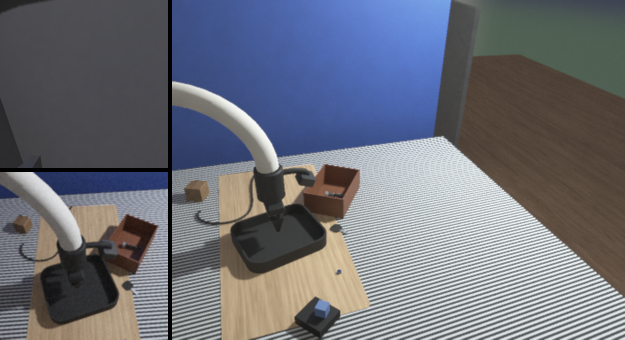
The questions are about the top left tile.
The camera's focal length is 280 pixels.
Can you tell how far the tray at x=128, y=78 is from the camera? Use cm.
Around 14.3 centimetres.
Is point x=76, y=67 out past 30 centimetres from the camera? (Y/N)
N.
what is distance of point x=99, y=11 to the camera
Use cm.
Around 13.4 centimetres.
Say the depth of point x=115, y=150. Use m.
Around 0.160 metres.
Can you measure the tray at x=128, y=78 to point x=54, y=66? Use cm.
Around 3.9 centimetres.
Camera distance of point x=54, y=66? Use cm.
Around 14.7 centimetres.
